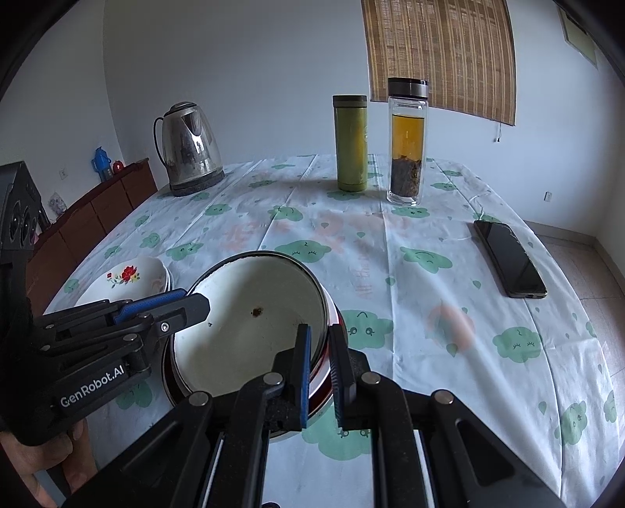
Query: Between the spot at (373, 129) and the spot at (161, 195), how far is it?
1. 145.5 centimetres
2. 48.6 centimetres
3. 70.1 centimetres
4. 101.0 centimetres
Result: 1
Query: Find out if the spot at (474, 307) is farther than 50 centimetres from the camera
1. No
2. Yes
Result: 1
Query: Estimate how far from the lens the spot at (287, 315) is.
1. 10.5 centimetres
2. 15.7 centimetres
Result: 2
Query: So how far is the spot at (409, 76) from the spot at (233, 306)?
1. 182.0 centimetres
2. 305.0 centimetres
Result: 1
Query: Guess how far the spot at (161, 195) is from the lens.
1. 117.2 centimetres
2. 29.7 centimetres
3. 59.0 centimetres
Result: 3
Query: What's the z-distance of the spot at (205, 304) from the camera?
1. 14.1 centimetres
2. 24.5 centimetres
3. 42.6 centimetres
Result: 1
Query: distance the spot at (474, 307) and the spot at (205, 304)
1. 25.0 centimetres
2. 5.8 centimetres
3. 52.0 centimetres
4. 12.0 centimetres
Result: 1
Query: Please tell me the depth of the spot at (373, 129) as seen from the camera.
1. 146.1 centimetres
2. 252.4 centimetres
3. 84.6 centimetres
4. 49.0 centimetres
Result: 1
